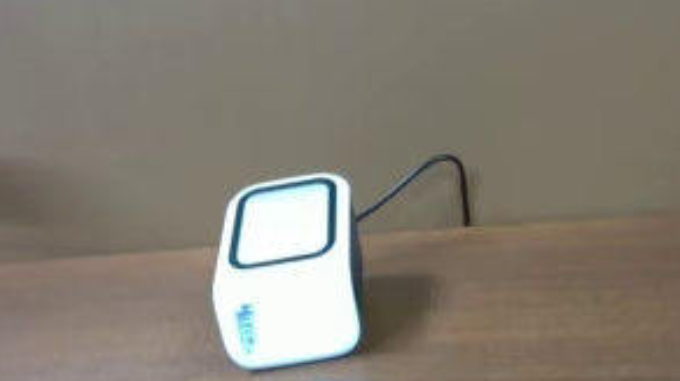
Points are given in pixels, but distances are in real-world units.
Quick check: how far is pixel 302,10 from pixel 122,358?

About 0.290 metres apart.

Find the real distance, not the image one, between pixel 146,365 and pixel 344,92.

Roughly 0.255 metres in a straight line.

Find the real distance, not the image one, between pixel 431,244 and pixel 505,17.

It comes to 0.190 metres.

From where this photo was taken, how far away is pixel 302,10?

Somewhere near 0.610 metres.

